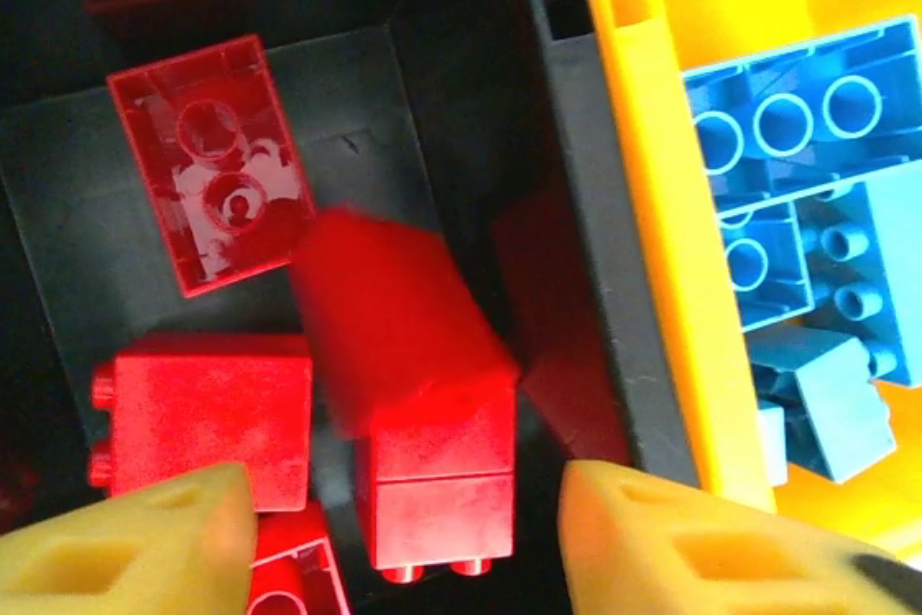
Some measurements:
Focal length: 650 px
For the red lego brick at (204, 124) to reach the blue brick at (811, 372), which vertical direction in the image does it need to move? -> down
Does the blue brick at (811, 372) have to shift right to be in line with the gripper, which stays put? Yes or no? -> No
Does a 10 cm forward stroke of the gripper leave the fingertips short of the blue brick at (811, 372)? Yes or no? -> No
Which is it in the photo: is the blue brick at (811, 372) to the left or to the right of the red lego brick at (204, 124)? -> right
